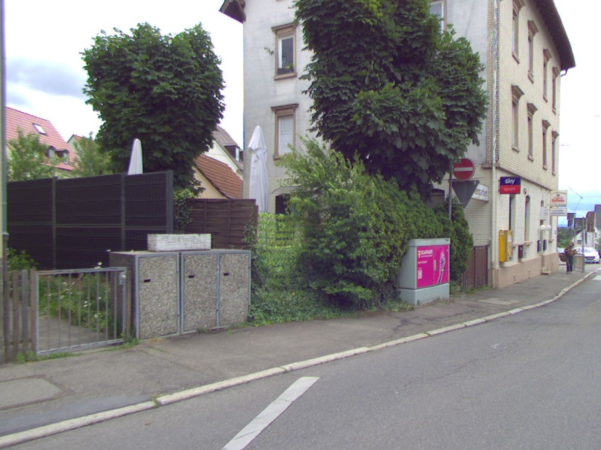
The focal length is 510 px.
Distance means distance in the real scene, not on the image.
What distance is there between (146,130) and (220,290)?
437 inches

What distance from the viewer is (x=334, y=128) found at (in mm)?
11951

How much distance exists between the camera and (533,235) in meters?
21.7

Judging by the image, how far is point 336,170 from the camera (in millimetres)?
10733

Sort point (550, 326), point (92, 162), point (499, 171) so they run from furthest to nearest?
1. point (92, 162)
2. point (499, 171)
3. point (550, 326)

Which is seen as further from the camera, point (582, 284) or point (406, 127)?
point (582, 284)

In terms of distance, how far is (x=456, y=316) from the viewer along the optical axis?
10305mm

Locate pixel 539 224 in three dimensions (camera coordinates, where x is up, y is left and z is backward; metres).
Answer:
(0.04, -11.17, -23.05)

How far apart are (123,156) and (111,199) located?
30.0ft

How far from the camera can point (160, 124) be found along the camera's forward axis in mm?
18309

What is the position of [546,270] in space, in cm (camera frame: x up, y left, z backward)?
(-209, -1173, -2357)

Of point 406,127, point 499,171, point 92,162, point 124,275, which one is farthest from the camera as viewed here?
point 92,162

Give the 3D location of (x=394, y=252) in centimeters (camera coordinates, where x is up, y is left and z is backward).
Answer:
(-61, -213, -1129)

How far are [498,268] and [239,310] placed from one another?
10.8 meters

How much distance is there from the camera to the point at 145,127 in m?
18.4

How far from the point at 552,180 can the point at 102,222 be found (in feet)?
74.5

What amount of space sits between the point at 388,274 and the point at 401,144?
3231 millimetres

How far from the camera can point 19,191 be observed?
12667 millimetres

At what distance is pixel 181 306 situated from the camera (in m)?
7.93

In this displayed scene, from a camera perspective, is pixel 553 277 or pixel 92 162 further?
pixel 92 162

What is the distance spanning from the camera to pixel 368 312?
10218 millimetres

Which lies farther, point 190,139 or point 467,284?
point 190,139

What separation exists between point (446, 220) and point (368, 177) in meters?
3.11
